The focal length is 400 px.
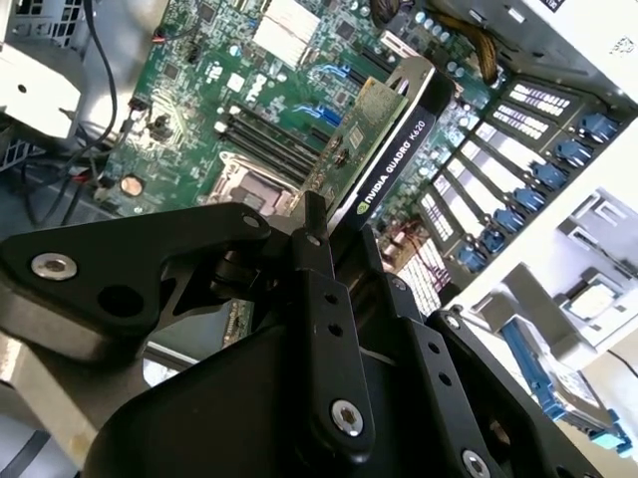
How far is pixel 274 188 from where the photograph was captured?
0.402 meters

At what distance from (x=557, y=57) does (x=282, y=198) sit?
258 mm

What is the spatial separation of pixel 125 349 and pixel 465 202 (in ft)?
1.029

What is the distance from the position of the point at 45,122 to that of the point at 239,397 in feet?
1.037

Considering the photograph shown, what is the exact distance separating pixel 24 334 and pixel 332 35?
13.29 inches

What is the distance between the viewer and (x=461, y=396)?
0.079 meters

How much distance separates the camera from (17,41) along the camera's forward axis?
27.6 cm

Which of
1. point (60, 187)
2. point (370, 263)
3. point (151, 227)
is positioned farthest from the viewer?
point (60, 187)

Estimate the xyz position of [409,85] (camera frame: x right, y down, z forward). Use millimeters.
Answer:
(30, -51, 131)

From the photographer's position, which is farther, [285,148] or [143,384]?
[285,148]

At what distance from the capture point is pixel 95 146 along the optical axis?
1.292 feet

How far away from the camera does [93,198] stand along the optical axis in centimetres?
40.8

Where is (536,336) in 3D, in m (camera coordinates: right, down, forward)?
(0.268, 0.120, 0.479)

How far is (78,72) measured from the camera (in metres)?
0.294

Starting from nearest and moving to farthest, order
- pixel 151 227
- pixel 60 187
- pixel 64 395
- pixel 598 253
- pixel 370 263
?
pixel 64 395 → pixel 151 227 → pixel 370 263 → pixel 60 187 → pixel 598 253

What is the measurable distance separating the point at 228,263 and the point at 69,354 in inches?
1.77

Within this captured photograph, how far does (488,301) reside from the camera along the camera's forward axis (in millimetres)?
453

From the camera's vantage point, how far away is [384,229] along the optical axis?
0.423 meters

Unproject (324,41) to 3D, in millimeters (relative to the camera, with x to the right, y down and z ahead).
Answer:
(6, -170, 338)

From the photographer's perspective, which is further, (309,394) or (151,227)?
(151,227)

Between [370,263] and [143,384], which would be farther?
[370,263]

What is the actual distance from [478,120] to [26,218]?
0.424m

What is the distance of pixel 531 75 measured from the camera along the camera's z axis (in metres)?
0.327
